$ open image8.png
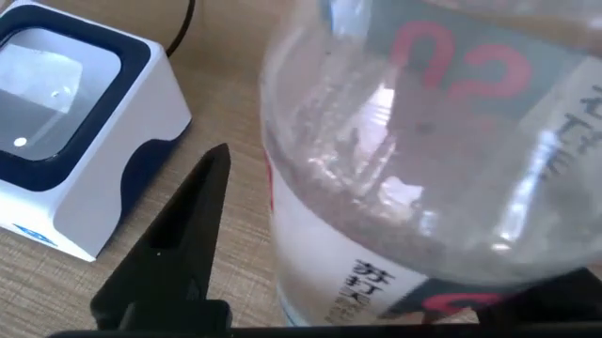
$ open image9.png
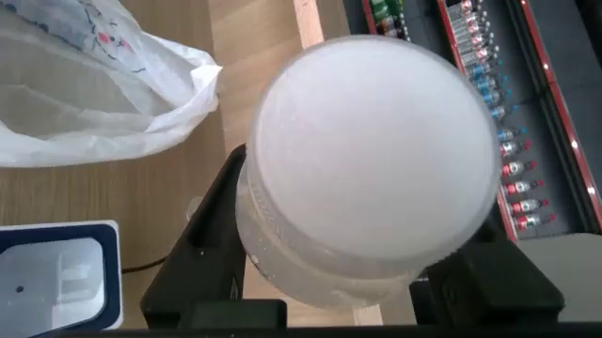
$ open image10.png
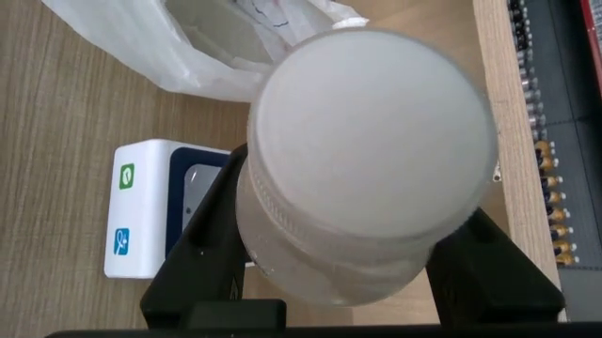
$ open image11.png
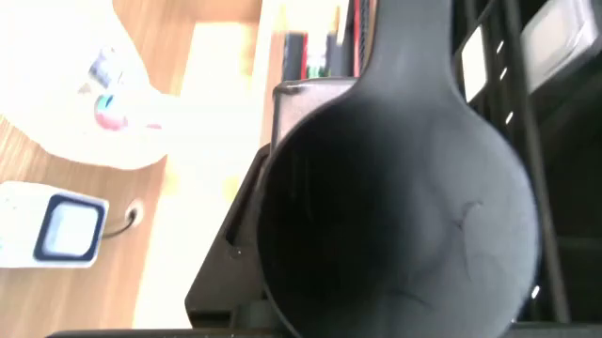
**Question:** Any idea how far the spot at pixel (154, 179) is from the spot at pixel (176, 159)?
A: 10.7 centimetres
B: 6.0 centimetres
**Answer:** B

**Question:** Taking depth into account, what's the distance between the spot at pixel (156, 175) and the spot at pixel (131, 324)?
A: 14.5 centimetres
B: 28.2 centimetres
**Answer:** B

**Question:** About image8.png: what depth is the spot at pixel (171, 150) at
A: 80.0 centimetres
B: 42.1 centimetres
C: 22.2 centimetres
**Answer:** C

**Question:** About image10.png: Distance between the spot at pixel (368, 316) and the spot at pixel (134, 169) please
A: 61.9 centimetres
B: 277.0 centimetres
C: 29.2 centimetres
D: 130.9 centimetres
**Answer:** C

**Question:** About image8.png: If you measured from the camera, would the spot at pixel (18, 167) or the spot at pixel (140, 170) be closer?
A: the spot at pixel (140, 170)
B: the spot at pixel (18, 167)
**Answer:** B

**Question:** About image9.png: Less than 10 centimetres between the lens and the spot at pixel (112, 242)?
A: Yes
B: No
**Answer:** B

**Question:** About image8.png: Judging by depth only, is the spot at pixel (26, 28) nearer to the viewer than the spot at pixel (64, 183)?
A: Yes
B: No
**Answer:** B

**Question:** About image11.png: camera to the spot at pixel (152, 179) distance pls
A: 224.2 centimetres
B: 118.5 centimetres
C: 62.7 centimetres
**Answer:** C

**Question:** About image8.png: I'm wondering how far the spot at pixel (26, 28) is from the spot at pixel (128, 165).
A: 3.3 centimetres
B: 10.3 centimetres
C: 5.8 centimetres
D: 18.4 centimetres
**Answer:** B

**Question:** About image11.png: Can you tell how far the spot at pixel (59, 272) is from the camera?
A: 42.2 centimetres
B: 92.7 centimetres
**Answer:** A

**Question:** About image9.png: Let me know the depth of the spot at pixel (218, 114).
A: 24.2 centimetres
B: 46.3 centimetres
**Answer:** B

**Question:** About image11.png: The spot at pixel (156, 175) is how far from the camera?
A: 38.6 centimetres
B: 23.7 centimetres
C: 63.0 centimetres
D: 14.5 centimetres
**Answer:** C

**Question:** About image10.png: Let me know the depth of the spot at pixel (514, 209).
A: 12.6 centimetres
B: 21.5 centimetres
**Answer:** B

